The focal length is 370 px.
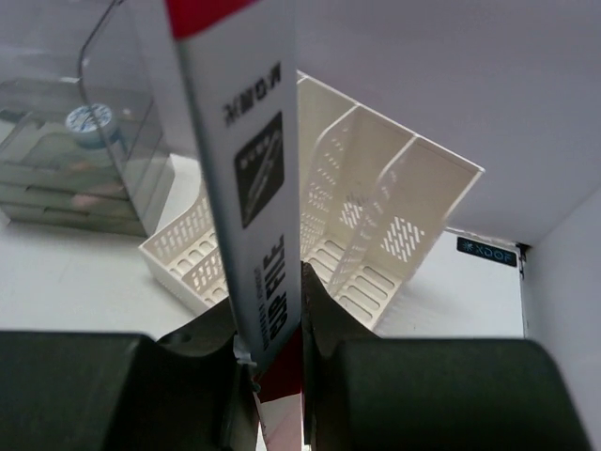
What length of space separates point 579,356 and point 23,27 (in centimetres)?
83.1

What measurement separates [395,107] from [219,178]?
544mm

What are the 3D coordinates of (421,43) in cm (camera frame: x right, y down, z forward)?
(15.3, -23.9, 46.5)

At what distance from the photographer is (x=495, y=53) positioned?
0.449 metres

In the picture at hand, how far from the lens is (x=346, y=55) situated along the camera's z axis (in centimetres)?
50.2

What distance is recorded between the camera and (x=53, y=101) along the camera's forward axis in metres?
0.431

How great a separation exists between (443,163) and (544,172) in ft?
0.839

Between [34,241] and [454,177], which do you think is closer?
[454,177]

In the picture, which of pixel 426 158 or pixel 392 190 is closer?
pixel 426 158

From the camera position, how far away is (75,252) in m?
0.601

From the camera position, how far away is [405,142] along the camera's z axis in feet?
1.412

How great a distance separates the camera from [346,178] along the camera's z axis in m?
0.525

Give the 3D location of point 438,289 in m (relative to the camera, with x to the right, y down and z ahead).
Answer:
(0.230, 0.099, 0.614)

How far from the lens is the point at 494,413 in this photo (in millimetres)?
30

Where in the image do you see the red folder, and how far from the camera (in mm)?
[250,189], 58 mm

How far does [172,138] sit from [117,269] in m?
0.269

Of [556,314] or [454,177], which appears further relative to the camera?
[556,314]

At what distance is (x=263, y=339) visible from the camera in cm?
8.4
